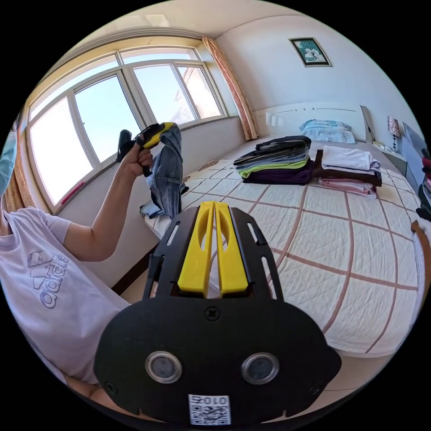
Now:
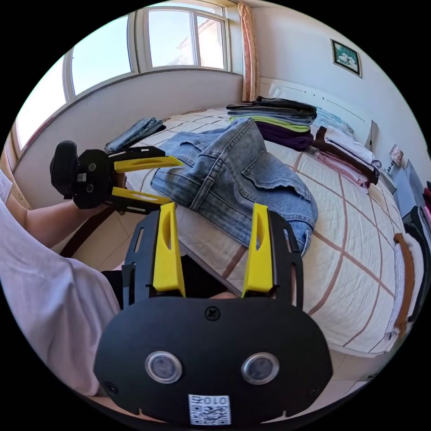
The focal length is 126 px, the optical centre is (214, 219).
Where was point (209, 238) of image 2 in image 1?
hidden
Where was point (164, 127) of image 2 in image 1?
[187, 188]
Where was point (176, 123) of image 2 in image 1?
[196, 182]
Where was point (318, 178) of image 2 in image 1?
[324, 209]
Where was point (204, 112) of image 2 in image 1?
[217, 164]
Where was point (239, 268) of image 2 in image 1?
hidden
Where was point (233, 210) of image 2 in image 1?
hidden
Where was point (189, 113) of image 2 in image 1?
[205, 168]
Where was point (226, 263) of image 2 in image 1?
hidden
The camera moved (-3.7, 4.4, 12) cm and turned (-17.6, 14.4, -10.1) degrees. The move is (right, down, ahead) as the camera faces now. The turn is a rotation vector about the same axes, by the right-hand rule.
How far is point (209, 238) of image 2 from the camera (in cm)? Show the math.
Same point in image 1: hidden, so can't triangulate
Depth by eye: about 28.3 cm
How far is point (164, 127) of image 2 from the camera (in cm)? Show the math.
Same point in image 1: (187, 188)
Lens distortion: too large to triangulate
Depth by eye: about 75.5 cm
